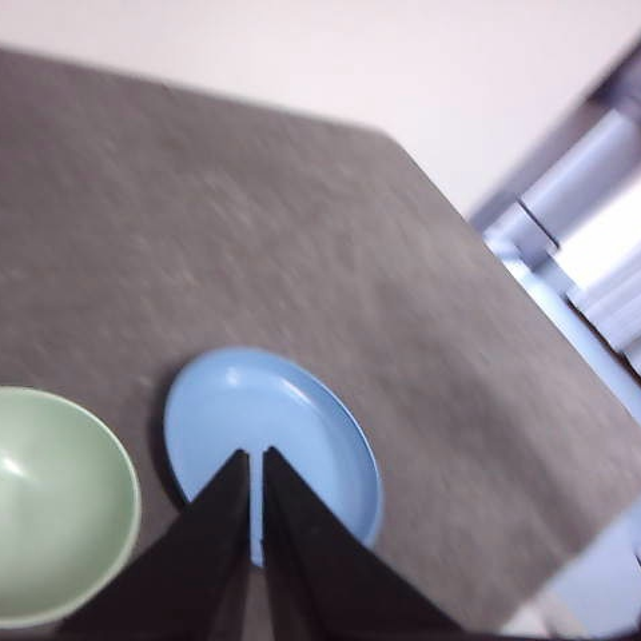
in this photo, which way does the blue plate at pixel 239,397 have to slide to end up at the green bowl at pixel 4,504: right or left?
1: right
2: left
2: left
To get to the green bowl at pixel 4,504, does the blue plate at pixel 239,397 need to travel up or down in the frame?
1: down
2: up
1: down
